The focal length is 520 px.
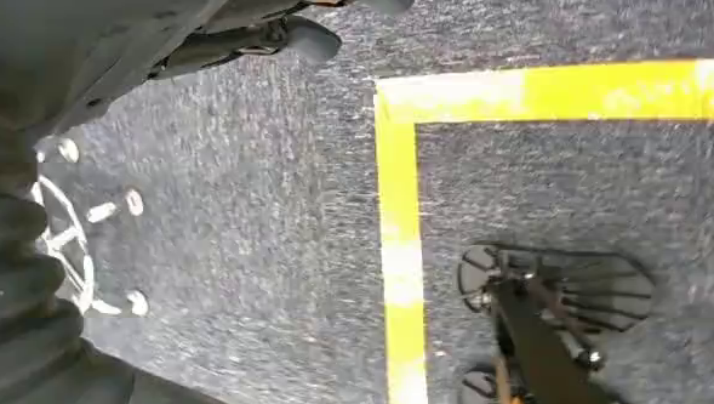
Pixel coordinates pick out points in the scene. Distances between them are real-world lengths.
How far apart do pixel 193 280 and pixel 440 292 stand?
51.5cm

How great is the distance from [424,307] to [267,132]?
376 millimetres

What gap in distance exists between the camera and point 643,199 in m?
0.582

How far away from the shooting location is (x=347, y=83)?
771mm

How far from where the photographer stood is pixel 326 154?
81.5 cm

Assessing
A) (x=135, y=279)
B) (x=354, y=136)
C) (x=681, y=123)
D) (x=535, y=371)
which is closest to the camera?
(x=535, y=371)

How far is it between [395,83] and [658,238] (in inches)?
15.55

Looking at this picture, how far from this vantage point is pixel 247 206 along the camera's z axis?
0.922 metres

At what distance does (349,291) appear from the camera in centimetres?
84.4

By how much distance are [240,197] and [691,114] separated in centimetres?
69.3

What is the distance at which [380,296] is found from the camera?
0.815 metres

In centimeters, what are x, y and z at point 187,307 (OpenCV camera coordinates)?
(-32.9, 20.7, 106.2)

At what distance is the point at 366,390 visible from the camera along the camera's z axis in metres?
0.866

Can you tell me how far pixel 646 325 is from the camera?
1.986ft

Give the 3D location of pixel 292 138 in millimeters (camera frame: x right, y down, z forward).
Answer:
(-98, -99, 843)

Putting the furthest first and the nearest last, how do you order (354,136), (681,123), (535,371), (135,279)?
(135,279) → (354,136) → (681,123) → (535,371)

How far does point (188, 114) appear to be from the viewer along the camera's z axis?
953mm

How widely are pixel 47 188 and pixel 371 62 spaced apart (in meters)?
0.846

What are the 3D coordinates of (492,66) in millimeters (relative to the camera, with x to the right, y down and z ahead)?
(173, -173, 651)

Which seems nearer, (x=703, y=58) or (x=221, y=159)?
(x=703, y=58)

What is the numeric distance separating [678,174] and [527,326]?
0.268m

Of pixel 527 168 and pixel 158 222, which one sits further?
pixel 158 222

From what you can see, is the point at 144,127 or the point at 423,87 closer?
the point at 423,87
